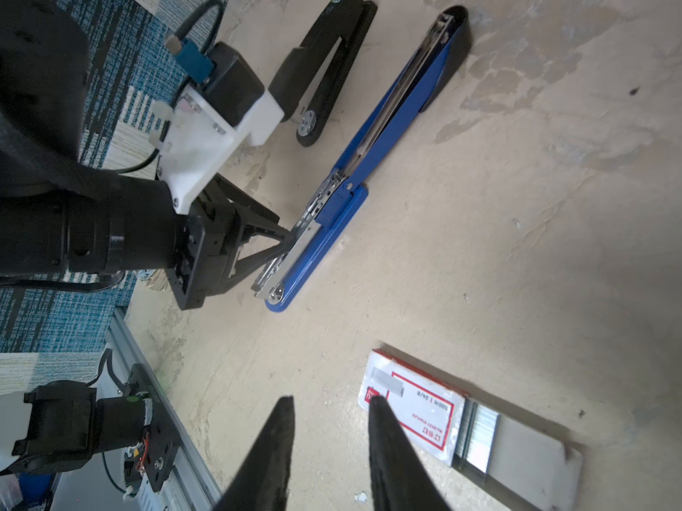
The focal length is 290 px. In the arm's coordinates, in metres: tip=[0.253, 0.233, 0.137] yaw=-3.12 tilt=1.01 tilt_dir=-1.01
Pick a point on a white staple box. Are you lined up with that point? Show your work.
White staple box: at (409, 414)
Spot straight below the gripper: (443, 390)
Gap right in the picture ≈ -0.024 m
Gap up in the picture ≈ -0.014 m
Picture right, in the arm's axes = (cos(yaw), sin(yaw)) = (cos(-3.12), sin(-3.12)) = (-1.000, -0.022)
Picture up, in the arm's axes = (-sin(yaw), cos(yaw)) = (0.022, -1.000)
Move = gap right × picture right + gap up × picture up = -0.024 × (-1.000, -0.022) + (-0.014) × (0.022, -1.000) = (0.024, 0.015) m
Goal = tip + move = (0.253, 0.233) + (0.024, 0.015) = (0.277, 0.248) m
Distance to move = √(0.024² + 0.015²) = 0.028 m
Lined up (within 0.02 m)? 0.028 ≥ 0.02, so no
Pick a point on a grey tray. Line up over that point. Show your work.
Grey tray: at (533, 460)
Spot straight below the gripper: (443, 390)
Gap right in the picture ≈ 0.038 m
Gap up in the picture ≈ -0.031 m
Picture right, in the arm's axes = (cos(yaw), sin(yaw)) = (cos(-3.12), sin(-3.12)) = (-1.000, -0.022)
Picture up, in the arm's axes = (-sin(yaw), cos(yaw)) = (0.022, -1.000)
Move = gap right × picture right + gap up × picture up = 0.038 × (-1.000, -0.022) + (-0.031) × (0.022, -1.000) = (-0.039, 0.030) m
Goal = tip + move = (0.253, 0.233) + (-0.039, 0.030) = (0.214, 0.263) m
Distance to move = √((-0.039)² + 0.030²) = 0.049 m
Lined up already (within 0.02 m)? 0.049 ≥ 0.02, so no
